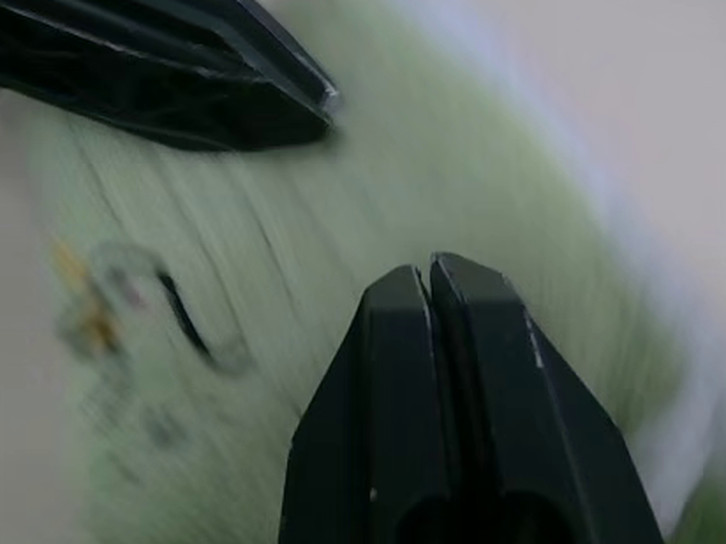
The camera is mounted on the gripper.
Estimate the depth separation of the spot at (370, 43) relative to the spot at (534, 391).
8.7 centimetres

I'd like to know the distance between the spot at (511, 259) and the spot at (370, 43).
6.9 centimetres

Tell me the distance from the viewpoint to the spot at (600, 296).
10.0 centimetres

